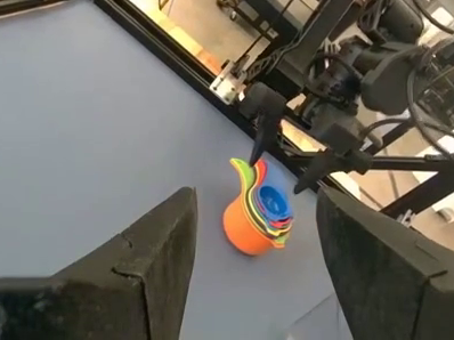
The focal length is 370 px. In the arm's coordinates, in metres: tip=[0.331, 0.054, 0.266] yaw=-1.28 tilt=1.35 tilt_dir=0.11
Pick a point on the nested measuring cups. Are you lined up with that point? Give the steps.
Nested measuring cups: at (258, 220)
Spot straight below the gripper: below the image
Error right in the image: about 0.194 m
Error up in the image: about 0.238 m
Image right, in the arm's axes = (cos(yaw), sin(yaw)) = (cos(-1.28), sin(-1.28)) = (0.287, -0.958)
Image up, in the arm's axes = (-sin(yaw), cos(yaw)) = (0.958, 0.287)
Move = error right * image right + error up * image up = 0.194 * (0.287, -0.958) + 0.238 * (0.958, 0.287) = (0.284, -0.118) m
New position = tip + move = (0.331, 0.054) + (0.284, -0.118) = (0.615, -0.064) m
Length of the move = sqrt(0.284^2 + (-0.118)^2) = 0.308 m
Lined up (within 0.02 m)? 0.308 >= 0.02, so no
